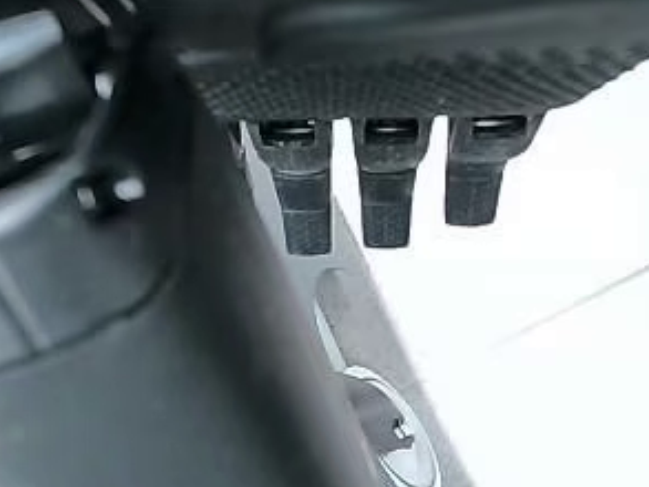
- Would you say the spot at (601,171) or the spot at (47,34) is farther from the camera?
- the spot at (601,171)
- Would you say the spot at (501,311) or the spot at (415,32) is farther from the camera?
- the spot at (501,311)
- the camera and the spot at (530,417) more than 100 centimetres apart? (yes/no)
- no
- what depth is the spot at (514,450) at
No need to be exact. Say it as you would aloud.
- sixty-two centimetres
